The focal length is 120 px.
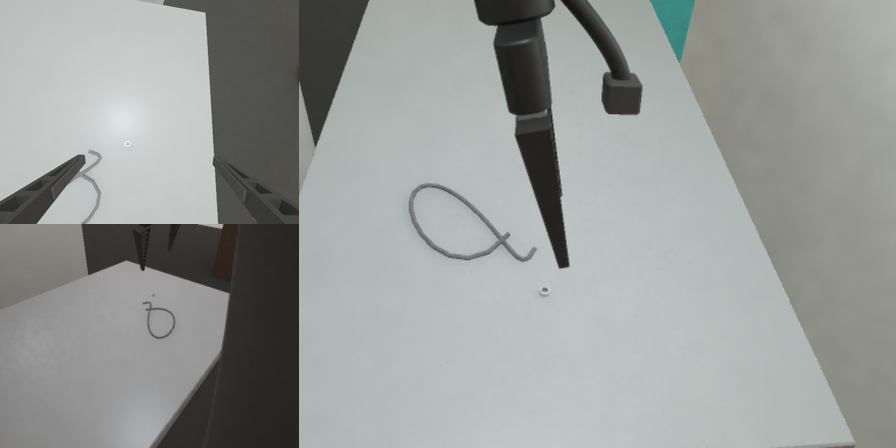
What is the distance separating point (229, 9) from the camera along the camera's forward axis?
46.36 inches

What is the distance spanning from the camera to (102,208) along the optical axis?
0.608ft

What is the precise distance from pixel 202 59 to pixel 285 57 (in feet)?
6.14

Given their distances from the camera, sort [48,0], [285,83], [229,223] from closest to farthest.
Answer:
1. [48,0]
2. [229,223]
3. [285,83]

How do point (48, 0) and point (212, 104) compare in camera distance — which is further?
point (212, 104)

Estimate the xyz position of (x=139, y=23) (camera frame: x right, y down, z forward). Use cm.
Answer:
(-1.8, -15.8, 21.0)

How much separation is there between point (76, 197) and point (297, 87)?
2.22 meters

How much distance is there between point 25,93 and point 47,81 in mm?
33

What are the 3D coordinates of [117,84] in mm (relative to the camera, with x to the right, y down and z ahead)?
(-54, -45, 197)

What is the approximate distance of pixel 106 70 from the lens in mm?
194

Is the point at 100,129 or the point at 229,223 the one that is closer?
the point at 100,129

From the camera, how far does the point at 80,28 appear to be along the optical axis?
7.38 inches

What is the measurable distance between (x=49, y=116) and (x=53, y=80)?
2.13 inches

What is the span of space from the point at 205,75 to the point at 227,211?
1.43 m

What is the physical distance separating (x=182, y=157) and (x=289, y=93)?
1.91 metres

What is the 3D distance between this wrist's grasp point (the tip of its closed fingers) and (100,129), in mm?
117

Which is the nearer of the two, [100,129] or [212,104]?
[100,129]

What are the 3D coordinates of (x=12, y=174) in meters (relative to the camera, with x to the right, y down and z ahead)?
(-0.187, 0.085, 0.161)

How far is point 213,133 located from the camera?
1081mm

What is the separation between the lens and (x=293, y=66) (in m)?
1.36

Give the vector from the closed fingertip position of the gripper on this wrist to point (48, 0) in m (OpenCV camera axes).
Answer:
(-0.152, -0.210, 0.077)

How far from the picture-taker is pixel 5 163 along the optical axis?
0.524 feet

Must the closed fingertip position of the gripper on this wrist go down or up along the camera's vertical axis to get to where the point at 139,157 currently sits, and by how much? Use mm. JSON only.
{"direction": "down", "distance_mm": 36}

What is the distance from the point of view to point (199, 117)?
0.23 meters

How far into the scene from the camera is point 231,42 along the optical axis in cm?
116.9

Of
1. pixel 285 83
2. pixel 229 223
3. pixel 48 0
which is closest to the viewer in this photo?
pixel 48 0

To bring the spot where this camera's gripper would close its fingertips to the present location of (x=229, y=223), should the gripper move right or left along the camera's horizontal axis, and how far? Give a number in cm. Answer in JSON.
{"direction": "right", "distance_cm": 73.8}
